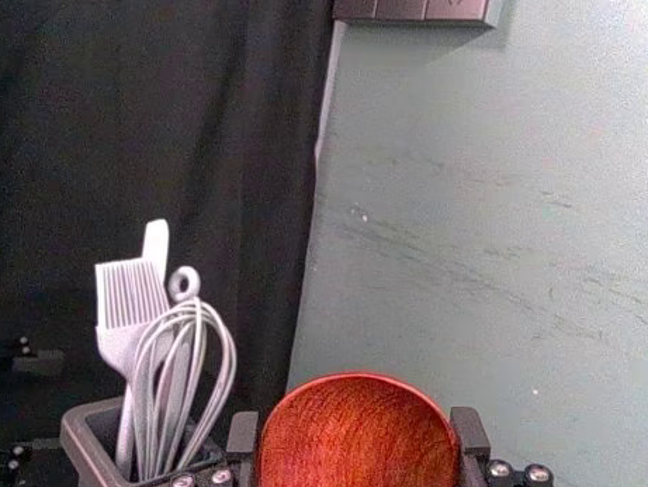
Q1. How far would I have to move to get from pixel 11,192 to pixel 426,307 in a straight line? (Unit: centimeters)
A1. Roughly 60.7 cm

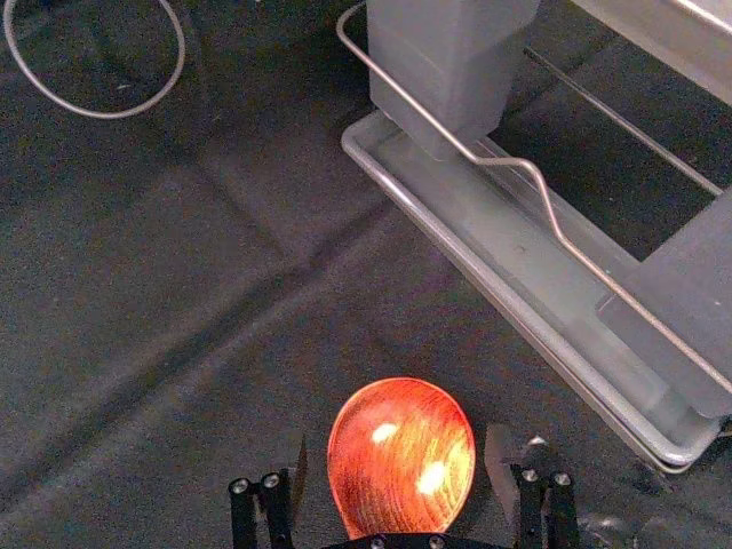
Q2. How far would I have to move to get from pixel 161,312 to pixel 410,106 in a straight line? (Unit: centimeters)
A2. Roughly 17.1 cm

